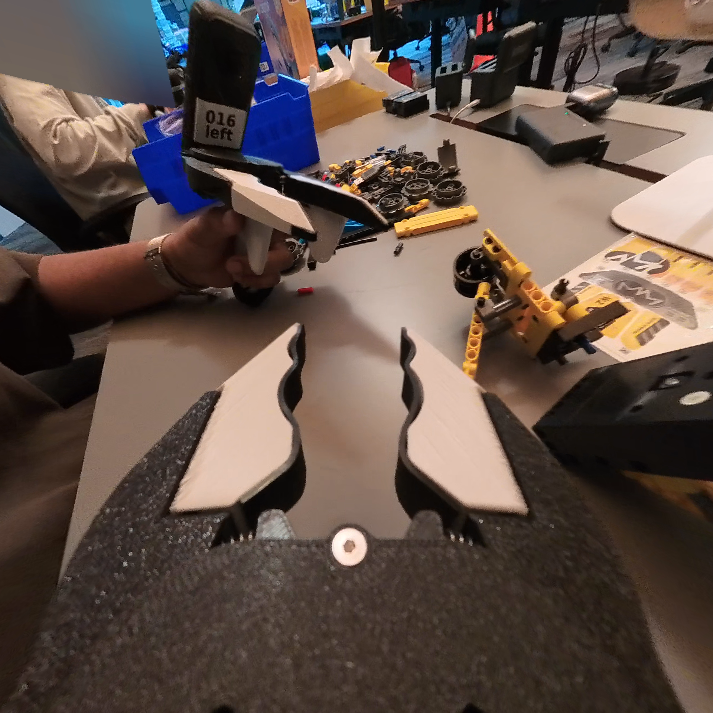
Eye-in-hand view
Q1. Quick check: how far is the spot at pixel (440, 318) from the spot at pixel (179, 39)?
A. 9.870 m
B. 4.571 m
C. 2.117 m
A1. B. 4.571 m

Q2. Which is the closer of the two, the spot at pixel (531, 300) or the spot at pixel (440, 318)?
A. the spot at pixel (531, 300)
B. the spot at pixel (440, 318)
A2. A. the spot at pixel (531, 300)

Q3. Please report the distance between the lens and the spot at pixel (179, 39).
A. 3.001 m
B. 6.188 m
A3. A. 3.001 m

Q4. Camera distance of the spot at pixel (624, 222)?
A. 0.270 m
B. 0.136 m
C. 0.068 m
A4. A. 0.270 m

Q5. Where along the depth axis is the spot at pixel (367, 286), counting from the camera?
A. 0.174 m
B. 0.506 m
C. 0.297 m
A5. C. 0.297 m

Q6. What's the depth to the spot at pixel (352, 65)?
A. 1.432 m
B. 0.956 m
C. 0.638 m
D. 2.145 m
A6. C. 0.638 m

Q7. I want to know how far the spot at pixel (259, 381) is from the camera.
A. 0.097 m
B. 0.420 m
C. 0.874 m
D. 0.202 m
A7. A. 0.097 m

